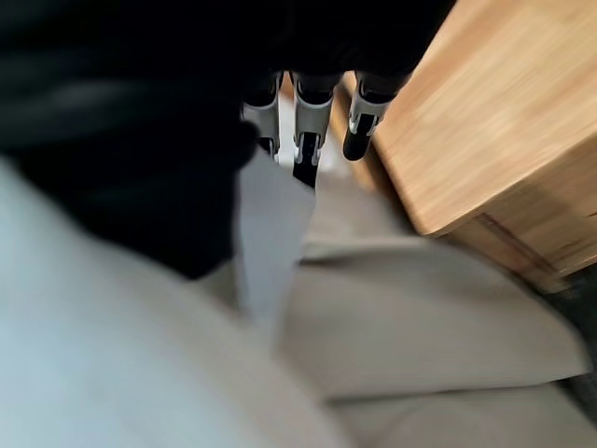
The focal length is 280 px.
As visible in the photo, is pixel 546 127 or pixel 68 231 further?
pixel 546 127

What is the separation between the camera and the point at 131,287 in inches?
2.91

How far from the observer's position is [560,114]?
16.9 centimetres

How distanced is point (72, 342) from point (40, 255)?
0.023 meters

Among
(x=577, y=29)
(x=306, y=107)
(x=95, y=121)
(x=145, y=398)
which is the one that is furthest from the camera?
(x=577, y=29)

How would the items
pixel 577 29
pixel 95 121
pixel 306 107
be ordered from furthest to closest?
pixel 577 29
pixel 306 107
pixel 95 121

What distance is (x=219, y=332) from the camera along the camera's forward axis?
0.289 feet

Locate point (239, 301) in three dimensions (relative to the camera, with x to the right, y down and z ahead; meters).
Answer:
(-0.019, 0.025, 0.103)

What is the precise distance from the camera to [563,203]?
19.5cm

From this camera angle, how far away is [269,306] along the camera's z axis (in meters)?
0.122

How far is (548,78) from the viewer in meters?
0.176

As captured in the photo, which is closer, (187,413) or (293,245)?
(187,413)

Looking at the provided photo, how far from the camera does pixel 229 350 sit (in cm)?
9.0

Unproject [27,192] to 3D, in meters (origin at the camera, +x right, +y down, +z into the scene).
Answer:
(-0.054, -0.009, 0.057)

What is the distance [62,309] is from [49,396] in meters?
0.021

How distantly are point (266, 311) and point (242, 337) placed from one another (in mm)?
28

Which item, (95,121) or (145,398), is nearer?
(95,121)

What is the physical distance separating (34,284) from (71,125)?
0.129ft

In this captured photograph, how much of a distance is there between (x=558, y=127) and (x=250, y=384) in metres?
0.223

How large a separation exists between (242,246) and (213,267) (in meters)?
0.013

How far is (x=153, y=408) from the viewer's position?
0.076 meters

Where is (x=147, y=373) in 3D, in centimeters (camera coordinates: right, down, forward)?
(-4.0, 3.8, 7.7)

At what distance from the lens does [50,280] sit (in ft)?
0.215
